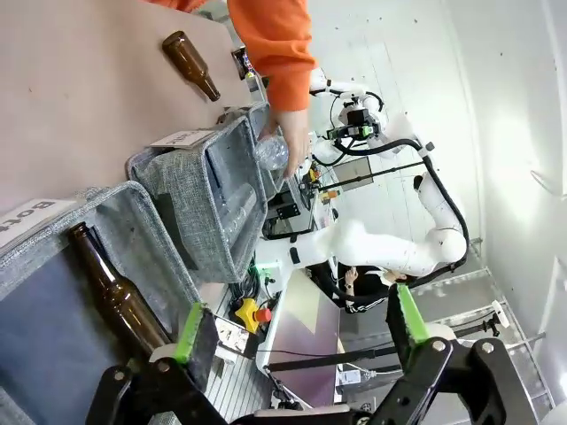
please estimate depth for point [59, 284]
About 267 millimeters.
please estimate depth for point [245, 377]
About 843 millimeters.
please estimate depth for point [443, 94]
About 2648 millimeters.
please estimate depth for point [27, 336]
About 211 millimeters.
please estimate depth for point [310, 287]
About 1349 millimeters.
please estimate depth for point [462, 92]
About 2586 millimeters.
